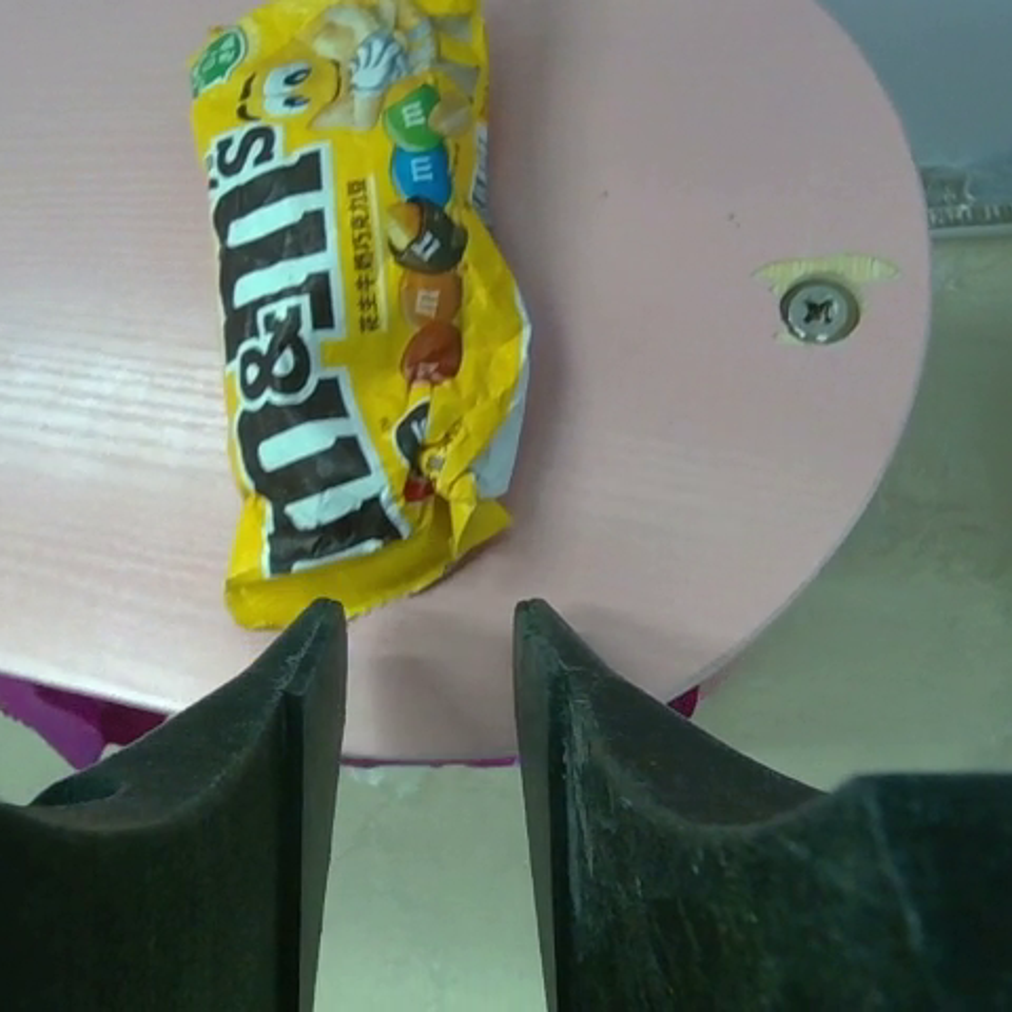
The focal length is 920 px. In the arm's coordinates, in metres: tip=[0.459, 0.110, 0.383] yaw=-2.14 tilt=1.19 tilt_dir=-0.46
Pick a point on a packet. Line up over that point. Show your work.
Packet: at (374, 317)
Going straight down, the gripper lands at: (444, 624)
Gap right in the image ≈ -0.005 m
Gap up in the image ≈ 0.048 m
Image right, in the arm's axes = (cos(yaw), sin(yaw)) = (cos(-2.14), sin(-2.14)) = (-0.539, -0.842)
Image up, in the arm's axes = (-sin(yaw), cos(yaw)) = (0.842, -0.539)
Move = gap right · image right + gap up · image up = -0.005 · (-0.539, -0.842) + 0.048 · (0.842, -0.539) = (0.043, -0.022) m
New position = tip + move = (0.459, 0.110) + (0.043, -0.022) = (0.502, 0.088) m
Length of the move = √(0.043² + (-0.022)²) = 0.048 m
Lined up before the move (within 0.02 m)? 0.048 ≥ 0.02, so no
